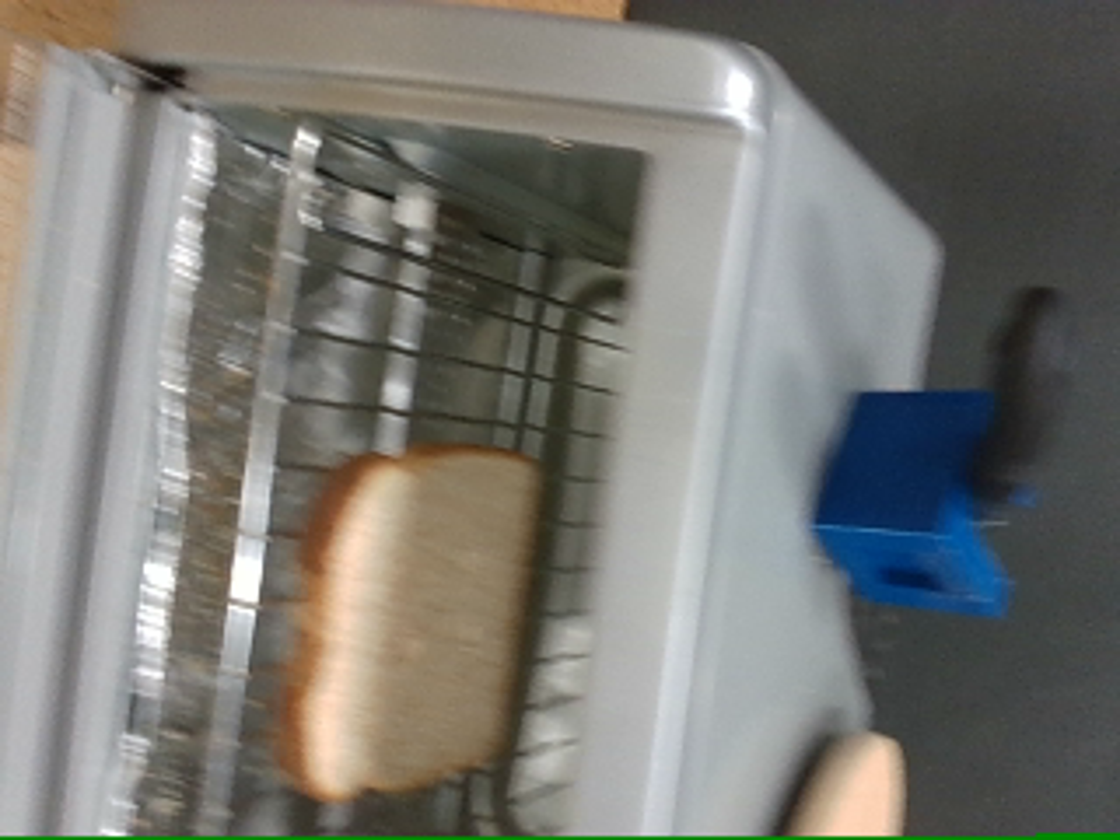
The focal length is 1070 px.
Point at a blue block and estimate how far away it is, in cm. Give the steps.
Position in the image: (897, 509)
Opposite edges: (913, 393), (913, 603)
Span in the image = 603 - 393 = 210 px
Real span: about 6.1 cm
Depth = focal length * real span / span in the image = 1070 * 6.1 / 210 = 31.1 cm
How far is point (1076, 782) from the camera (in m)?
0.50
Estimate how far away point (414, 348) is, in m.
0.42
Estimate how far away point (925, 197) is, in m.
0.57
